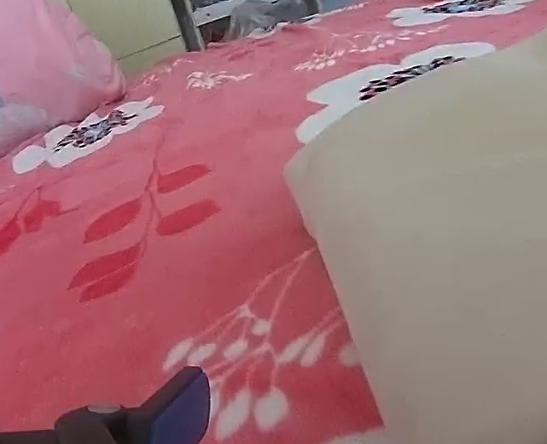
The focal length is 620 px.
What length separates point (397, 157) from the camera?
0.230m

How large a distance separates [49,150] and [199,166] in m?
0.385

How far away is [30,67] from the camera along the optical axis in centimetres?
87.1

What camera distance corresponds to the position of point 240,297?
28.3 centimetres

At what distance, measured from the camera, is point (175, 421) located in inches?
4.78

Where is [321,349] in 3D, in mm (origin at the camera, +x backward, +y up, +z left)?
(-222, -46, -17)

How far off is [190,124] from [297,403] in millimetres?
504

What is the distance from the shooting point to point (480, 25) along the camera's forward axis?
0.702m

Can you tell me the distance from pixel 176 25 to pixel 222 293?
6.763 ft

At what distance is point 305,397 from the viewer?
200mm

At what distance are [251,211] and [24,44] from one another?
2.152 ft

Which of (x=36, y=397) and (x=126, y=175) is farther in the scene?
(x=126, y=175)

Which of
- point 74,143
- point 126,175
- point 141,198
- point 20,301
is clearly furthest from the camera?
point 74,143

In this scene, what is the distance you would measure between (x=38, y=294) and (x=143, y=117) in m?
0.485

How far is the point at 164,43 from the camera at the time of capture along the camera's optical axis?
7.192 feet

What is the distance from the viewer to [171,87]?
3.172 feet

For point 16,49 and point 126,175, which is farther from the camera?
point 16,49

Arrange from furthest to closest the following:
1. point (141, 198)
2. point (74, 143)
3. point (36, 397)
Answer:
point (74, 143) → point (141, 198) → point (36, 397)

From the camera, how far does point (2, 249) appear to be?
496 millimetres

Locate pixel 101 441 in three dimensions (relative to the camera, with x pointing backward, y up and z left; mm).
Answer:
(-91, -34, 28)

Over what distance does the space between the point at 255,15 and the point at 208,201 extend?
5.599 feet

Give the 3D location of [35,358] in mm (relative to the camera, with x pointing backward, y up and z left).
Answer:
(-296, -68, 123)

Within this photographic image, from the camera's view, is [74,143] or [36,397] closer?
[36,397]
